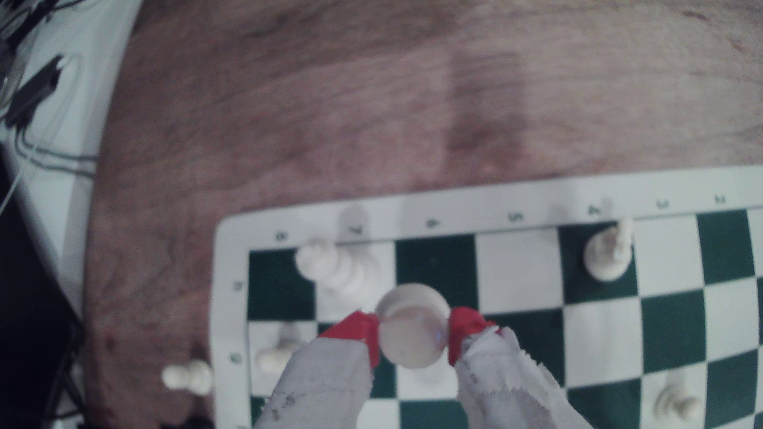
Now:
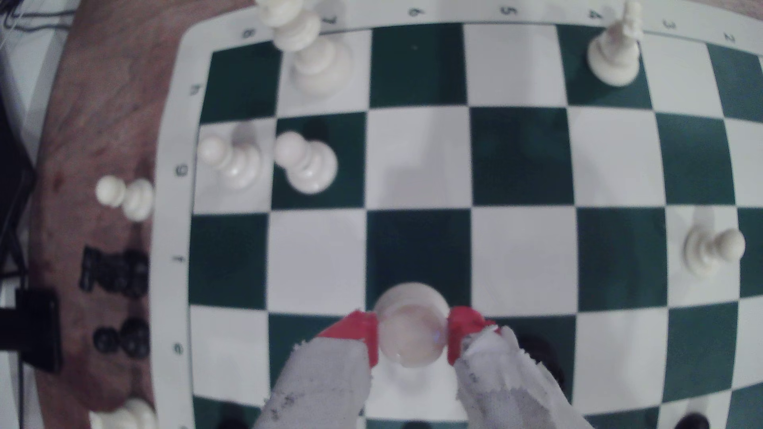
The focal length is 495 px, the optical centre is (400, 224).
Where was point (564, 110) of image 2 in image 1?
[560, 310]
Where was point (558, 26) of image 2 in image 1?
[559, 228]
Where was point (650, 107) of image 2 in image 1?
[636, 294]
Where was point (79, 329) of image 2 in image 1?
out of view
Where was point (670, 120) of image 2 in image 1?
[653, 301]
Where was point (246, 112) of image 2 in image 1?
[289, 314]
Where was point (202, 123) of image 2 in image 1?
[249, 319]
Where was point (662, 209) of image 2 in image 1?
[639, 378]
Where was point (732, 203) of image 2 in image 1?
[703, 360]
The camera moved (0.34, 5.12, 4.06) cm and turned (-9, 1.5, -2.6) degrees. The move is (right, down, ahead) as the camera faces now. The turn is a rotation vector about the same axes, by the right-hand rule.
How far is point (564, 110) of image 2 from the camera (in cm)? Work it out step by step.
In image 1: (560, 310)
Lens distortion: too large to triangulate
Estimated depth ≈ 17.1 cm
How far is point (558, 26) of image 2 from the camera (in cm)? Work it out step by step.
In image 1: (559, 228)
Lens distortion: too large to triangulate
Estimated depth ≈ 17.6 cm
